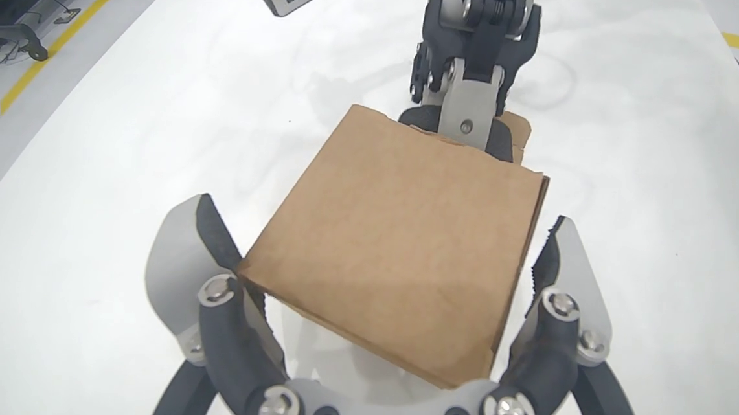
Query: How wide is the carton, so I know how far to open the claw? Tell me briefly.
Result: Probably around 0.082 meters.
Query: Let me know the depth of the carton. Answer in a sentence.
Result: The camera is 0.102 meters from the carton.
